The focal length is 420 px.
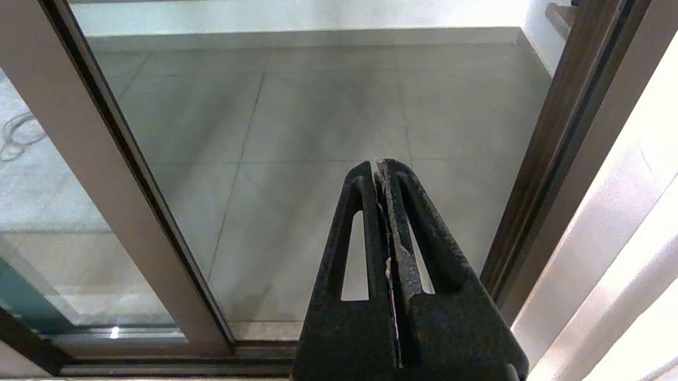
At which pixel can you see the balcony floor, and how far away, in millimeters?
(331, 106), 1559 millimeters

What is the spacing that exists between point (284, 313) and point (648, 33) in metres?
0.92

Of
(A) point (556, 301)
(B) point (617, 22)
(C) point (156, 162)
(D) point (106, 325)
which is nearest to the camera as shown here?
(B) point (617, 22)

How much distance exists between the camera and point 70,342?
3.046ft

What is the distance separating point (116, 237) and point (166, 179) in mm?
720

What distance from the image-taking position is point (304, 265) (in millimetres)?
1127

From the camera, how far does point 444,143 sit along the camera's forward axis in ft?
4.62

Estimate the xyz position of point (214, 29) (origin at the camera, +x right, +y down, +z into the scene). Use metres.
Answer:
(-0.582, -0.750, 1.917)

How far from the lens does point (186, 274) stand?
2.347ft

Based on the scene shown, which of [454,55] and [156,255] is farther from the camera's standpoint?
[454,55]

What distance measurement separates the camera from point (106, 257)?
76.0 cm

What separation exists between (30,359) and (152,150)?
30.33 inches

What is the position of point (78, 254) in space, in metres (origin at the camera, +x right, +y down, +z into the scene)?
(-0.471, 0.115, 0.750)

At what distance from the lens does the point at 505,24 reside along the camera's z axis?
1906mm

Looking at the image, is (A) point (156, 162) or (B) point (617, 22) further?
(A) point (156, 162)

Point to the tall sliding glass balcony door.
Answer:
(61, 144)

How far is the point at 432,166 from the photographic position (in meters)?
1.34

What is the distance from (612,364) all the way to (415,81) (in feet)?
4.34

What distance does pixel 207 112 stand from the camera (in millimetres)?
1571
